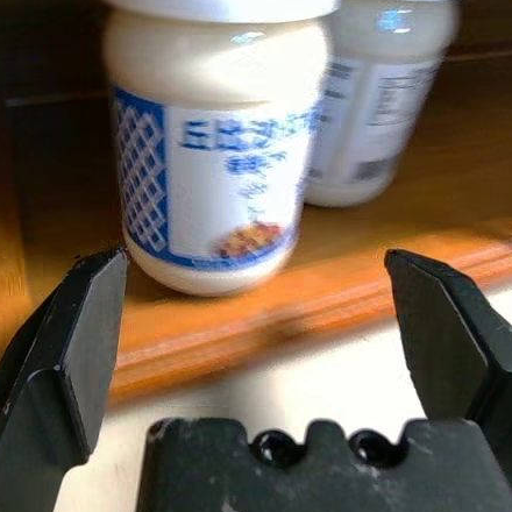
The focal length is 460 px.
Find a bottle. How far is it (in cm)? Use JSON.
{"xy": [214, 47], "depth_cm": 9.6}
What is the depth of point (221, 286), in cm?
13.8
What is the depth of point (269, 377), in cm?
12.7
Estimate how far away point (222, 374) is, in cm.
12.8
